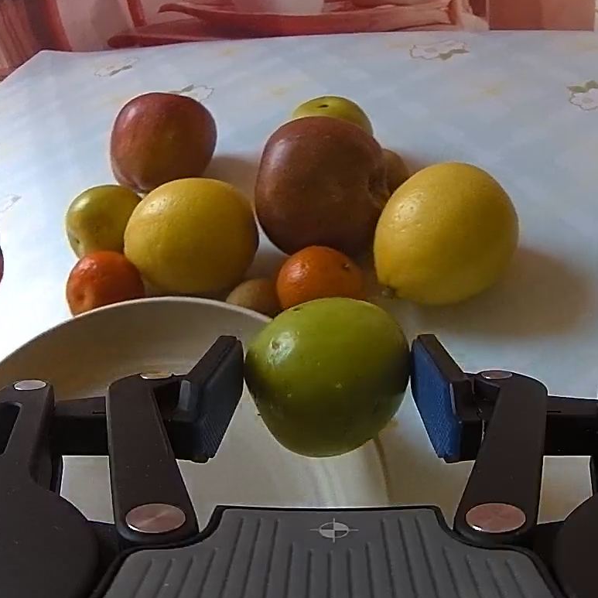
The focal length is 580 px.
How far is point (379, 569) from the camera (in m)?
0.05
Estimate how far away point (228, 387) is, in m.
0.12
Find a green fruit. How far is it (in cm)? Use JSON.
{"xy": [327, 375], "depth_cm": 12.5}
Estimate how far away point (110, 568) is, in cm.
5.0
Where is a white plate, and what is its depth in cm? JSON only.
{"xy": [107, 339], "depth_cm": 23.8}
